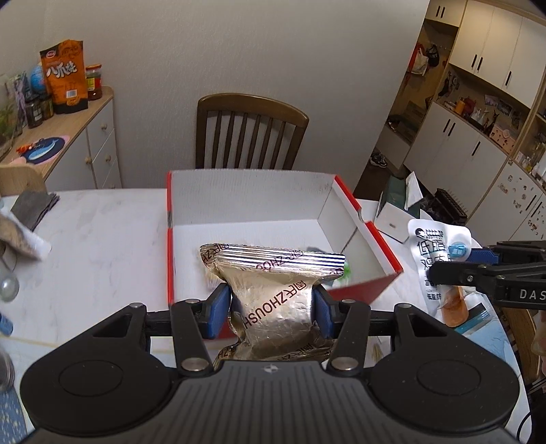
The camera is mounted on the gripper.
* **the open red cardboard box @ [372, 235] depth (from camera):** 349 mm
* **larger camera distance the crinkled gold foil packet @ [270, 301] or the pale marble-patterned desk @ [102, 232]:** the pale marble-patterned desk
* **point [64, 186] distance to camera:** 481 mm
